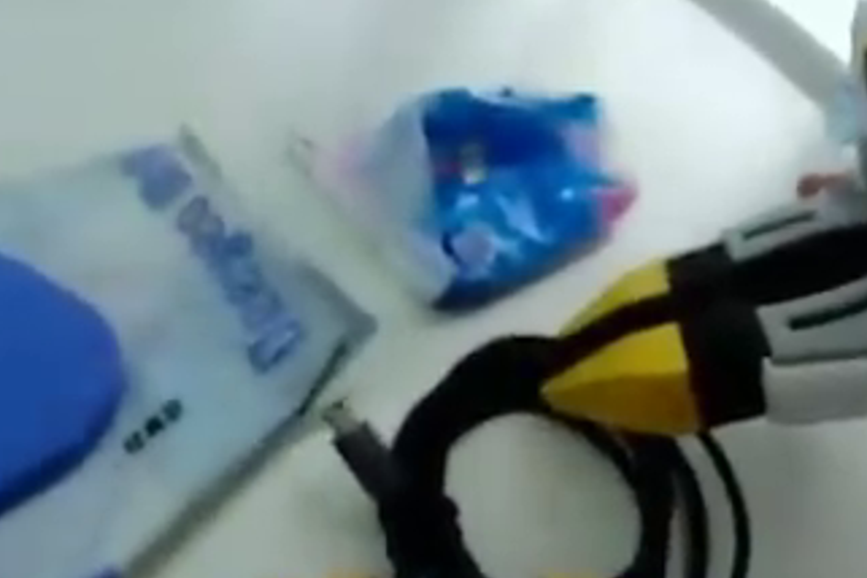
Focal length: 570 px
1. Does a 0.06 metres opening suffice to grasp the blue plastic packet across its width?
No.
2. the depth at the blue plastic packet? A rough figure will do.
0.21 metres.
